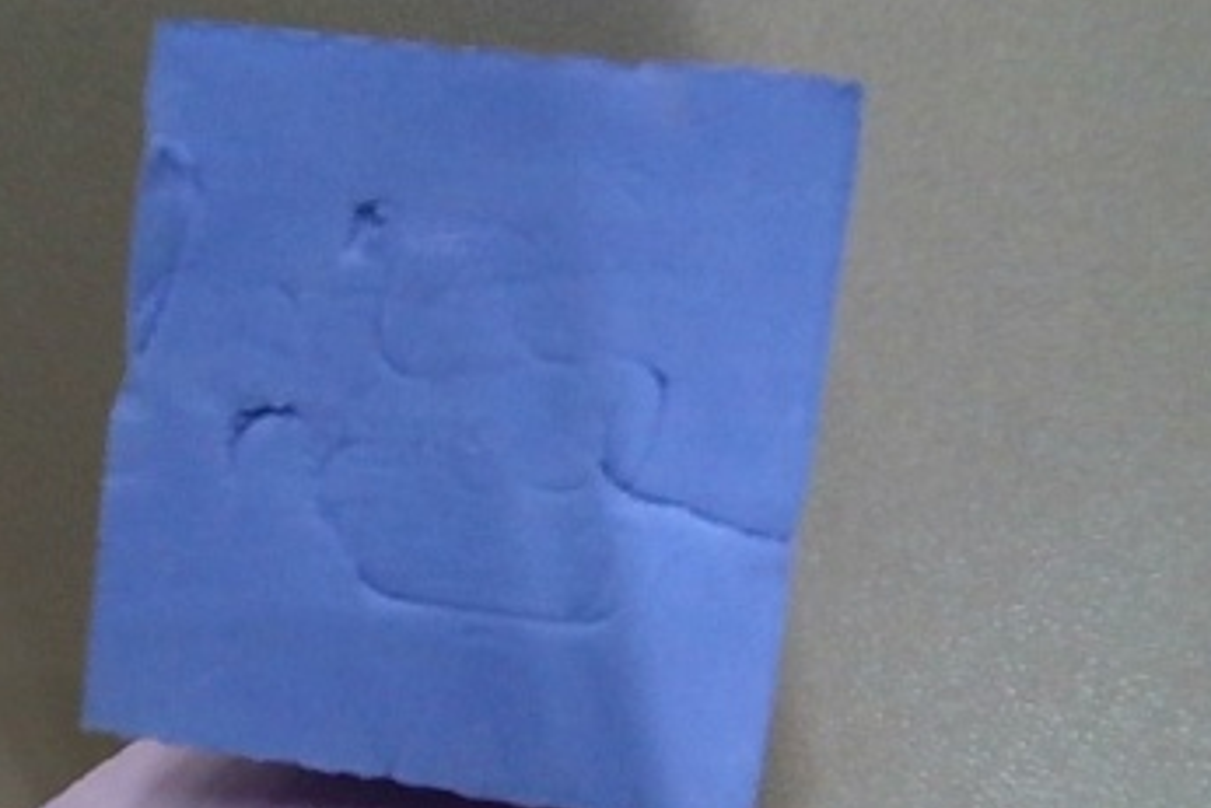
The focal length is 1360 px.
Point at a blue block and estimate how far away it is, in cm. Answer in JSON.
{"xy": [463, 417], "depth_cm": 10.8}
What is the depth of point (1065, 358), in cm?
15.7
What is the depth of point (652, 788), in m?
0.11
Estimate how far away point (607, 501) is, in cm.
10.7
